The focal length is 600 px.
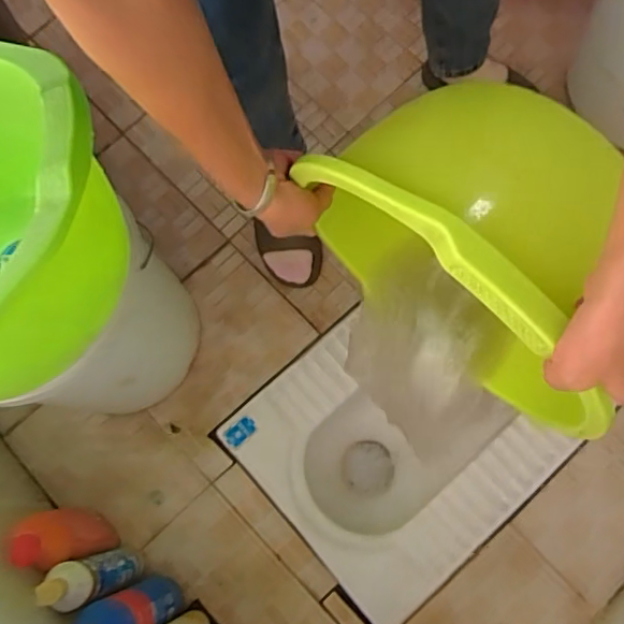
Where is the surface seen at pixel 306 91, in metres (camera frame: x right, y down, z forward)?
(-0.007, -0.416, 1.158)

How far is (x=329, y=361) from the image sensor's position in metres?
1.027

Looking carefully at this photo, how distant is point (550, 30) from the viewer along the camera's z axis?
1.144m

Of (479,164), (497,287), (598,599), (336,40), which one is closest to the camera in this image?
(497,287)

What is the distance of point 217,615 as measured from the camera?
3.041 ft

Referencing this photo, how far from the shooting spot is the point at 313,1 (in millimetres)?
1203

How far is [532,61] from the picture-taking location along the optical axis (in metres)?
1.150

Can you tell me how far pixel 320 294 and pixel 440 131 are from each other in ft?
1.699

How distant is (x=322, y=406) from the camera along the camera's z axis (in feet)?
3.351

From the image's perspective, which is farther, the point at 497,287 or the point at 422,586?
the point at 422,586

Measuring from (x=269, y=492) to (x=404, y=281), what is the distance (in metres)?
0.439

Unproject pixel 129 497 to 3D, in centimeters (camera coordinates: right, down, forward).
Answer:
(-28.1, 28.9, 94.5)

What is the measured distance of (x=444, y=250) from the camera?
0.420 metres

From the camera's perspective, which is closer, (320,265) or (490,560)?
(490,560)

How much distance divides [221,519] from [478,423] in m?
0.450

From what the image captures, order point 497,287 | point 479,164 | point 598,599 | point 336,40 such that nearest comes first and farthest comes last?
point 497,287 < point 479,164 < point 598,599 < point 336,40

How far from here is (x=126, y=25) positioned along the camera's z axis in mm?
412

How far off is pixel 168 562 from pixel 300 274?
20.22 inches

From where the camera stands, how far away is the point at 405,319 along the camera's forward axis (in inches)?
30.39

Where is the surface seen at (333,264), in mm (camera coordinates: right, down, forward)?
(39, -81, 1034)

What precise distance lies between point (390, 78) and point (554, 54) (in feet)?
1.049

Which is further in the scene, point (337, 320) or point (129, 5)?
point (337, 320)

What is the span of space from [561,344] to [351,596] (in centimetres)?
67.6
